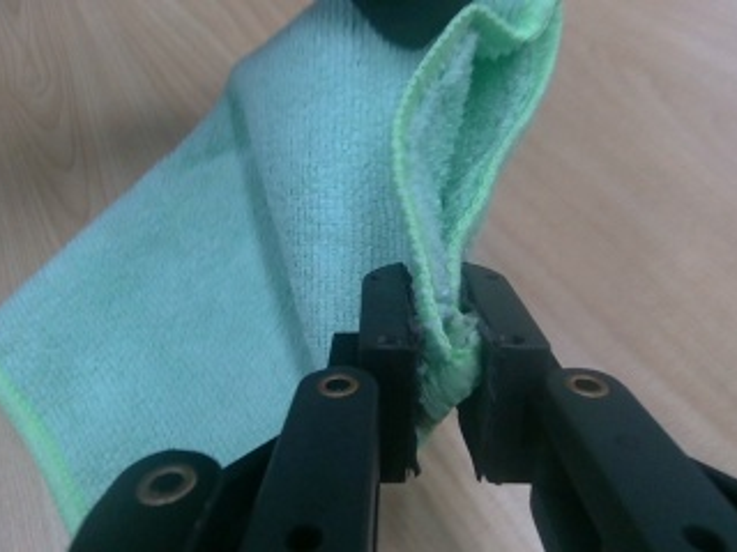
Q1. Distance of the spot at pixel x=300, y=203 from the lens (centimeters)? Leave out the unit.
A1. 12.2

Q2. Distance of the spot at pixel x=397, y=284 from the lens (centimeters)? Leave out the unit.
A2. 9.2

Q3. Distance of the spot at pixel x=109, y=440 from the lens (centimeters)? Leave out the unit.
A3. 14.4

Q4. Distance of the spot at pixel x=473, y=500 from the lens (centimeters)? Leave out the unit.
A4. 13.3

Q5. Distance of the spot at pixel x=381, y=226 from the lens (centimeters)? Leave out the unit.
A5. 11.1

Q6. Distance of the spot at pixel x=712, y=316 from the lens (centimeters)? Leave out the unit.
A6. 14.8

